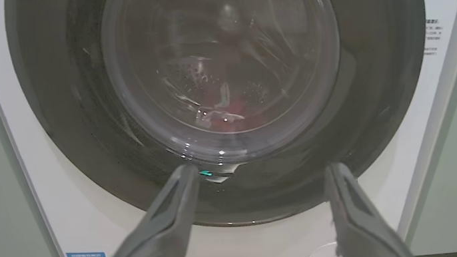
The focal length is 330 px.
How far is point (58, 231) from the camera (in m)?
0.540
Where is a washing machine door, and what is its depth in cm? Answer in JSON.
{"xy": [216, 63], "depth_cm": 45.0}
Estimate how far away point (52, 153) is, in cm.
46.2
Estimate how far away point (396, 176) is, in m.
0.534
